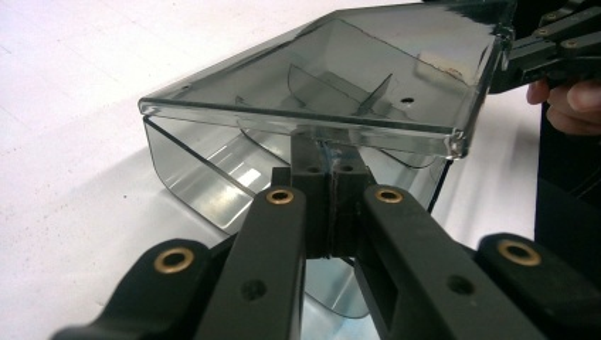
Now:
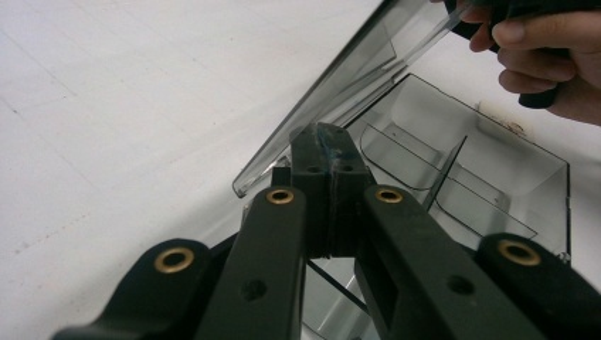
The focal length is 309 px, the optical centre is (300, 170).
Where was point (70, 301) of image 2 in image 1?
[0, 213]
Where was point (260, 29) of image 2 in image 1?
out of view
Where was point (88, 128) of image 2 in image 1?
[23, 80]
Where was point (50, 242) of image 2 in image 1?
out of view
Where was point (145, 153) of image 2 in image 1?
[79, 100]
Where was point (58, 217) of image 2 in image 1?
out of view
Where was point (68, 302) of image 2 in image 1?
out of view
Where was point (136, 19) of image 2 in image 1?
out of view
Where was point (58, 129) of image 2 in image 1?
out of view
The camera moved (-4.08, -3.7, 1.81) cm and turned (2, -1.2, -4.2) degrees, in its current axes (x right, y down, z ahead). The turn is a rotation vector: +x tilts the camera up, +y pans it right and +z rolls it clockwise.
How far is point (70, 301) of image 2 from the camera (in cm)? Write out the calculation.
Match in image 1: (0, 213)
Lens distortion: small
Without the rotation = (0, 213) rotated by (-2, 1.2, 4.2) degrees = (8, 202)
Disparity in y = 202 - 301 = -99 px
Pixels from centre = 202 - 170 = 32 px
Depth = (focal length × move down - pixels from centre × move ahead) / disparity = (309 × (-3.7) - 32 × 1.81) / (-99) = (-1143.3 - 57.92) / (-99) = -1201.22 / (-99) = 12.1 cm
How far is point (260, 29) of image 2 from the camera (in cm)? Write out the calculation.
Match in image 1: out of view, so can't triangulate
Depth by eye ≈ 31.6 cm
